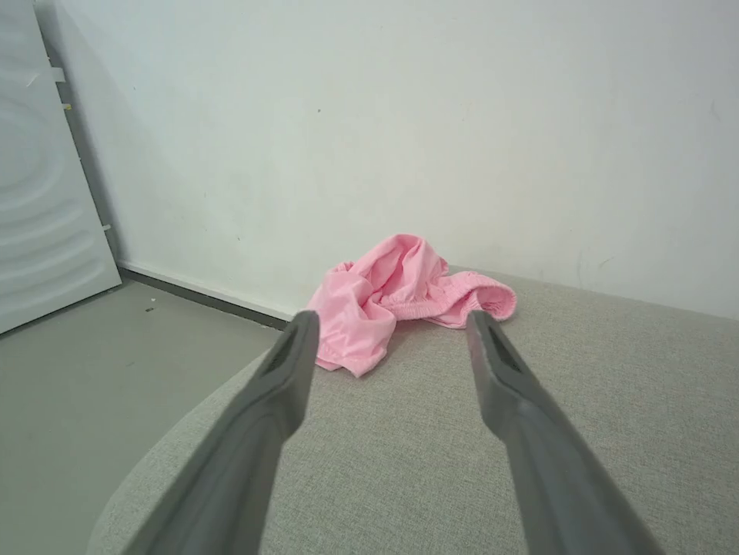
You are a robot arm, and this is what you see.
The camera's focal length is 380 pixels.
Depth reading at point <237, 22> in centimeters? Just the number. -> 76.9
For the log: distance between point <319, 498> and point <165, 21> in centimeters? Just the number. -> 103.8
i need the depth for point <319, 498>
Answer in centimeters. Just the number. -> 25.6
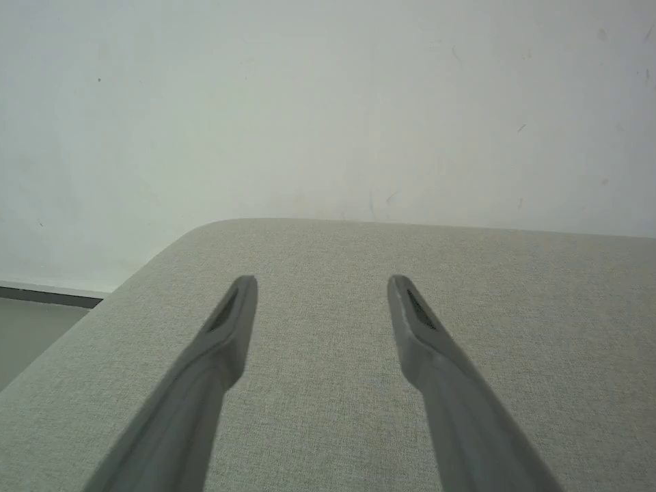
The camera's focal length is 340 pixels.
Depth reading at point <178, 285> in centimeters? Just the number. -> 37.5
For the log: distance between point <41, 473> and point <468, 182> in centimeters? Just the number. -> 63.1
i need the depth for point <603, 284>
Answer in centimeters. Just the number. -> 32.3
